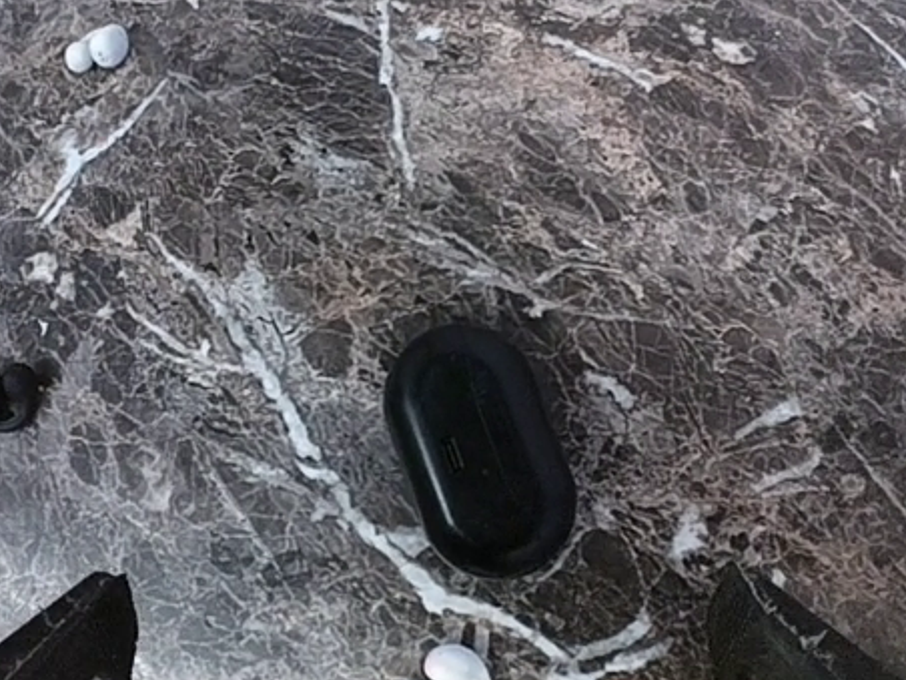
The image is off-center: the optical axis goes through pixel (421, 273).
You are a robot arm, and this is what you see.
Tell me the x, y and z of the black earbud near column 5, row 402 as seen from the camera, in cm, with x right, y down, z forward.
(-13.4, 4.1, 19.2)

